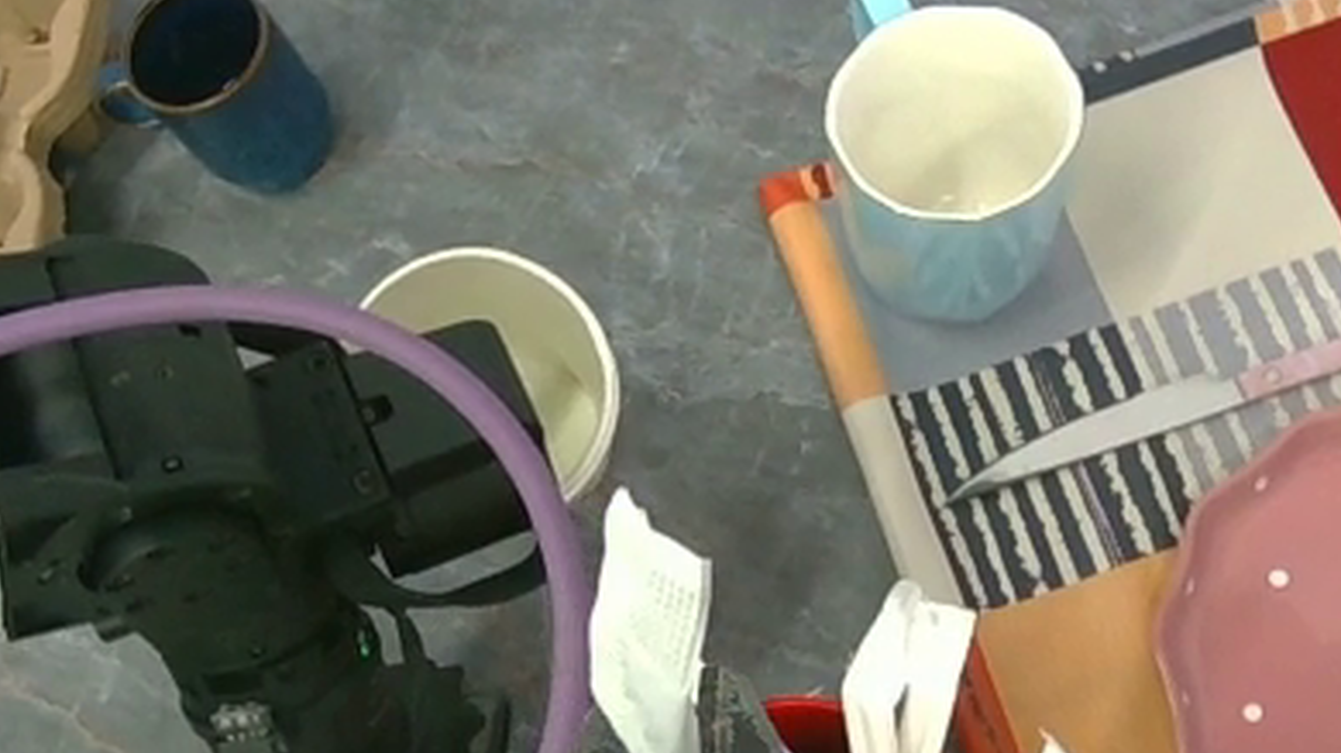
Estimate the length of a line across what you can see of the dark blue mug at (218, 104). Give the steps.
True span ≈ 6.4 cm
Endpoints: (191, 153), (268, 19)
Span in pixels = √((268 - 191)² + (153 - 19)²) = 155 px
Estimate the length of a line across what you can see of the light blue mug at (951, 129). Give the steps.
True span ≈ 11.2 cm
Endpoints: (922, 319), (970, 10)
Span in pixels = √((970 - 922)² + (319 - 10)²) = 313 px
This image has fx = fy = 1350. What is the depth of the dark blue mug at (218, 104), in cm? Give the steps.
Distance = focal length · true span / span in pixels = 1350 · 6.4 / 155 = 55.7 cm
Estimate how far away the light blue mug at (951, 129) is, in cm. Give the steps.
Distance = focal length · true span / span in pixels = 1350 · 11.2 / 313 = 48.3 cm
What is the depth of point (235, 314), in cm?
30.7
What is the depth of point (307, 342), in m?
0.350
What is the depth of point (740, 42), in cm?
59.6
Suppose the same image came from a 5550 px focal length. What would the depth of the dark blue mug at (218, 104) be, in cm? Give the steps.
Distance = focal length · true span / span in pixels = 5550 · 6.4 / 155 = 229.2 cm
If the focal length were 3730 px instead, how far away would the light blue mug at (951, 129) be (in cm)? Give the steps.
Distance = focal length · true span / span in pixels = 3730 · 11.2 / 313 = 133.5 cm
